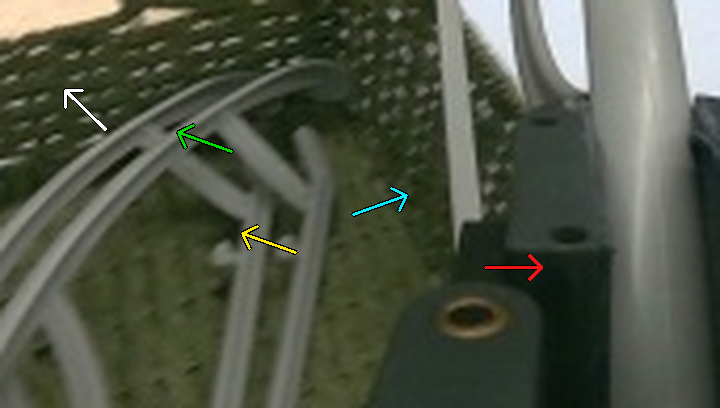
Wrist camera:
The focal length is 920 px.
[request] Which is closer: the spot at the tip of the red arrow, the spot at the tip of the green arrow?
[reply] the spot at the tip of the red arrow
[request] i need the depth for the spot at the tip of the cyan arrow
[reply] 15.5 in
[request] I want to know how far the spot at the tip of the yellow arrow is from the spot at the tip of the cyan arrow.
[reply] 2.6 in
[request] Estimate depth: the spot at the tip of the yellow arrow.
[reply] 15.3 in
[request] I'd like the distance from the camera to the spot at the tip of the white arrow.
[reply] 15.0 in
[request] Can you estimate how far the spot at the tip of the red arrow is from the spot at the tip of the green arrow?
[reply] 12.0 in
